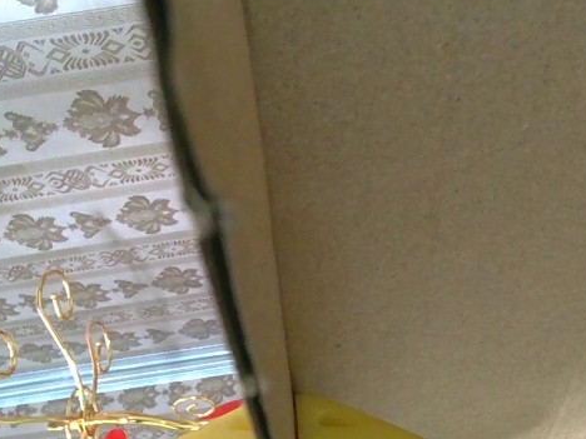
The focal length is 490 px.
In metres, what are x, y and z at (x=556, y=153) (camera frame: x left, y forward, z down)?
(-0.054, 0.101, -0.014)

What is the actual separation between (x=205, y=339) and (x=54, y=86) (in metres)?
0.51

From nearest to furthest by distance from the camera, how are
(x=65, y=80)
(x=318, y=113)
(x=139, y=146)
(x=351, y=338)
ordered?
1. (x=318, y=113)
2. (x=351, y=338)
3. (x=65, y=80)
4. (x=139, y=146)

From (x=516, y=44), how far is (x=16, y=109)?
47.3cm

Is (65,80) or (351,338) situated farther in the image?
(65,80)

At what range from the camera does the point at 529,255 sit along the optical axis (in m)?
0.11

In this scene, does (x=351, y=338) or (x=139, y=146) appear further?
(x=139, y=146)

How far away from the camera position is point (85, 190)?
537 mm

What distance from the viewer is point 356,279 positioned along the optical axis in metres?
0.10

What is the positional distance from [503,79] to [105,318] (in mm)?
742

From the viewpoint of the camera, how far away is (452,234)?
0.10m

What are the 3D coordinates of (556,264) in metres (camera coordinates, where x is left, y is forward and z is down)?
(-0.062, 0.115, 0.011)

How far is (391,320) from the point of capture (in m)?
0.11

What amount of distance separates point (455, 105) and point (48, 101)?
0.45 metres

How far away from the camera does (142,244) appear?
61.8cm

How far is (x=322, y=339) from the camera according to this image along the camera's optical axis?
106 mm

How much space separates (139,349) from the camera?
2.683ft

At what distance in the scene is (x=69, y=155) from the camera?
0.50 meters

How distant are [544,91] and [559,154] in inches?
0.59

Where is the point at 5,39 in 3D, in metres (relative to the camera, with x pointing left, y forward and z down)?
(0.237, 0.402, -0.148)

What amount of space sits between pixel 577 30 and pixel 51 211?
0.57 meters

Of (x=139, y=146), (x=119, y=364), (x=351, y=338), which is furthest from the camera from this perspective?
(x=119, y=364)

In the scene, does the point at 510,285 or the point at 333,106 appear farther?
the point at 510,285
